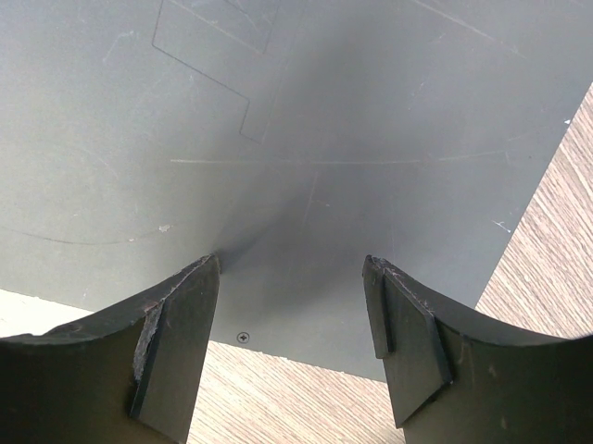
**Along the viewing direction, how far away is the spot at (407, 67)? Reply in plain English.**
From the viewpoint of this photo, the spot at (407, 67) is 13.8 cm away.

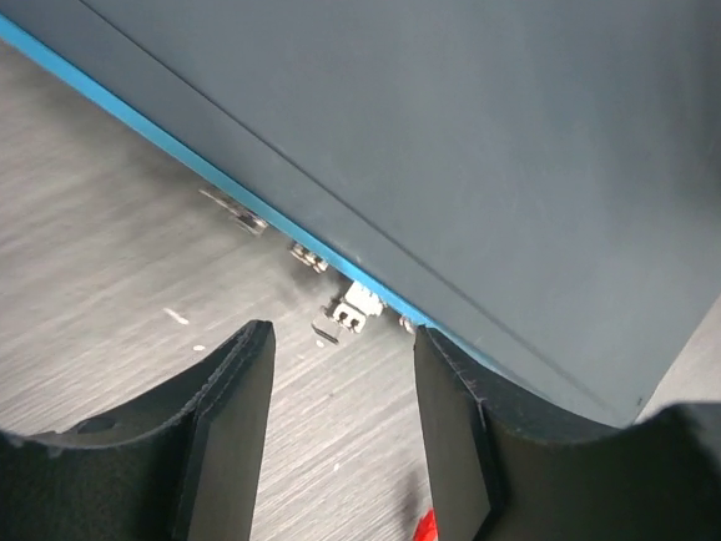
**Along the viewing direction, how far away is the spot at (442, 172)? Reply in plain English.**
From the viewpoint of this photo, the spot at (442, 172) is 18.8 cm away.

